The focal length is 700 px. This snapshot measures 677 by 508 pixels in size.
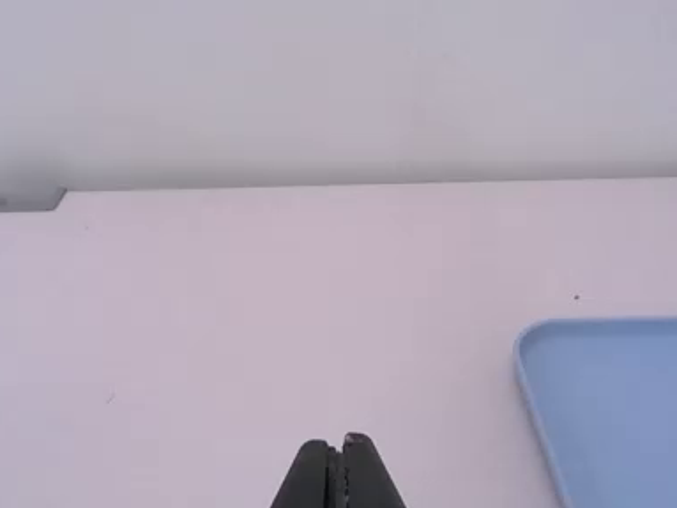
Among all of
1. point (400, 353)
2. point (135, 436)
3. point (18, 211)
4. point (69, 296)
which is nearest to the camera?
point (135, 436)

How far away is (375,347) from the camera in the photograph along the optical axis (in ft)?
1.343

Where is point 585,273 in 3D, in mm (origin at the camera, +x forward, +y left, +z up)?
(472, -168, -13)

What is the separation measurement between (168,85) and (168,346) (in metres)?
0.244

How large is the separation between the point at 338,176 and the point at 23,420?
13.08 inches

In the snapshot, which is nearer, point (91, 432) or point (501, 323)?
point (91, 432)

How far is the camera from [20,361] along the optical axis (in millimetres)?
396

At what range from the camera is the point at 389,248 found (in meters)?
0.497

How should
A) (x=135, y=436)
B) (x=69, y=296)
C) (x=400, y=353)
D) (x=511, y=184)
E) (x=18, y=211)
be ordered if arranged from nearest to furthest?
(x=135, y=436)
(x=400, y=353)
(x=69, y=296)
(x=18, y=211)
(x=511, y=184)

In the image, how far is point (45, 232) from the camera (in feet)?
1.681

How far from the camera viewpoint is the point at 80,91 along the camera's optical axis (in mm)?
555

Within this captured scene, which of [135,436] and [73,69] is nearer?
[135,436]

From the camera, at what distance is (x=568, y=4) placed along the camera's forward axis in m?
0.536

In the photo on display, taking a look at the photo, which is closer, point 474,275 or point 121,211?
point 474,275

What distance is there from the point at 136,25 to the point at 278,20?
110 mm

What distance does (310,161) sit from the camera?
1.958 ft

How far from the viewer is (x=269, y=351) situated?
1.331 ft

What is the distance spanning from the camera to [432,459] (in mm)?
342

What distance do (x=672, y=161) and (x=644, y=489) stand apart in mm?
378

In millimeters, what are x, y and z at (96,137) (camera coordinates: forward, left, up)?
(576, 204, 98)

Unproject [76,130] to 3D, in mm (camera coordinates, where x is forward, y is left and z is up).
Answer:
(571, 219, 104)

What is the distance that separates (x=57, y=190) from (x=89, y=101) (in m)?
0.077

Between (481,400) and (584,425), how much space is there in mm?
52
